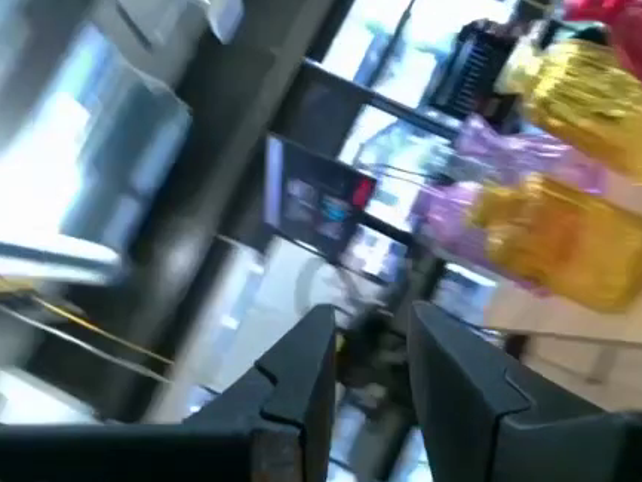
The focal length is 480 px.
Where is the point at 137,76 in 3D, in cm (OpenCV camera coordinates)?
(-116.5, -104.3, 305.4)

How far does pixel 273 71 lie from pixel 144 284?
69.54 inches

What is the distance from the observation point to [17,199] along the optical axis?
2.642 metres

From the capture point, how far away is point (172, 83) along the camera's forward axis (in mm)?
3358

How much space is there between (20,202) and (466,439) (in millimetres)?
3090

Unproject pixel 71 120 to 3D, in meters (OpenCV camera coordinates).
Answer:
(-1.432, -0.691, 2.771)

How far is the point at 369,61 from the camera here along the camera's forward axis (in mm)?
3391

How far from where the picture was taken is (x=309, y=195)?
1.379m

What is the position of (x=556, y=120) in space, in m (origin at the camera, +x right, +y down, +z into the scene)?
(0.141, -0.072, 0.284)

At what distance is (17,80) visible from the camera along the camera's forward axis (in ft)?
8.070

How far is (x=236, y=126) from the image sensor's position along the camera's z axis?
3427 mm

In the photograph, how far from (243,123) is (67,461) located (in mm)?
3534

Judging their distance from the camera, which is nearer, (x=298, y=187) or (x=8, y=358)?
(x=298, y=187)

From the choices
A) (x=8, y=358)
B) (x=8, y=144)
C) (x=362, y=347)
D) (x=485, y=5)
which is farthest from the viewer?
(x=485, y=5)

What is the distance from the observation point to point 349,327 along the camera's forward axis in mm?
644

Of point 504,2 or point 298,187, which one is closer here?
point 298,187

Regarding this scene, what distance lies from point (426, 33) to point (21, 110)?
100.71 inches

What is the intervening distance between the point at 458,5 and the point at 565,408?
148.08 inches

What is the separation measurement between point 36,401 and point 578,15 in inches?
149.25

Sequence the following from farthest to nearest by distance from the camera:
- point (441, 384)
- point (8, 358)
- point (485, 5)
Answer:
point (485, 5)
point (8, 358)
point (441, 384)

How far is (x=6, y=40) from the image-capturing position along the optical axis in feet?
7.767

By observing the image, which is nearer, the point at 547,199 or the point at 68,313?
the point at 547,199

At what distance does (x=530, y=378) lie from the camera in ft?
0.226
